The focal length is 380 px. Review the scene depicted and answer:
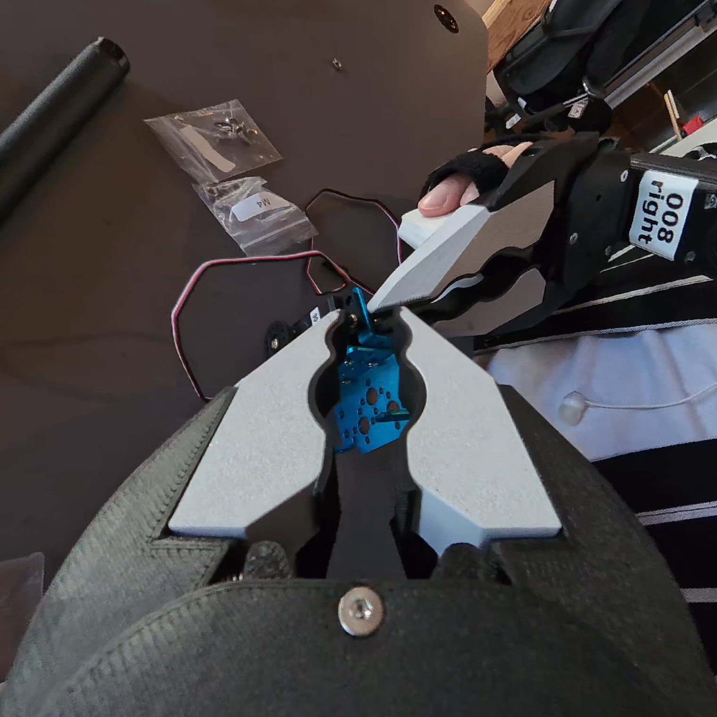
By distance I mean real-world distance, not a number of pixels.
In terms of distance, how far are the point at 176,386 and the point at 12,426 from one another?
52 mm

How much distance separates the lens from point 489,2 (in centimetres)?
317.6

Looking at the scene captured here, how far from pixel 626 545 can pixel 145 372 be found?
16.8cm

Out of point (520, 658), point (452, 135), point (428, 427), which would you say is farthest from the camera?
point (452, 135)

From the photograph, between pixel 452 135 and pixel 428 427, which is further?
pixel 452 135

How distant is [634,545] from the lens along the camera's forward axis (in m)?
0.061

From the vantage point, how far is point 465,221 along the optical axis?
0.507 feet

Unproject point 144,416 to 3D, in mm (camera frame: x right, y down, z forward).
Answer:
(-86, 23, 157)

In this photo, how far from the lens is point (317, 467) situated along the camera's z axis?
0.076 m

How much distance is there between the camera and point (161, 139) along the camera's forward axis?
0.190 metres

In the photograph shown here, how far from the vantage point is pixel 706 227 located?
163mm

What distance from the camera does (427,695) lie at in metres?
0.044

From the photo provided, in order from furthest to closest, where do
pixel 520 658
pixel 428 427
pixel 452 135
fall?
pixel 452 135 > pixel 428 427 > pixel 520 658

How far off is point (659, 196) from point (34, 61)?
30.1cm

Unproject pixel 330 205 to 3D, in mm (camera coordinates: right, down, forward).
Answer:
(-18, -98, 240)

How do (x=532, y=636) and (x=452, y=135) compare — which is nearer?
(x=532, y=636)

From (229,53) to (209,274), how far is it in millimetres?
154

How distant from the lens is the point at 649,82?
3.530m

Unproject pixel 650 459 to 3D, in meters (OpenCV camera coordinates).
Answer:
(0.152, 0.052, 0.194)

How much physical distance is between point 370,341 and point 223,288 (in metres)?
0.083

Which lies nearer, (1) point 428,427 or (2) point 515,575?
(2) point 515,575

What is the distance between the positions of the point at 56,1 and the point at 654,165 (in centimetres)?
30.6

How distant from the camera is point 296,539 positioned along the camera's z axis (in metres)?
0.074
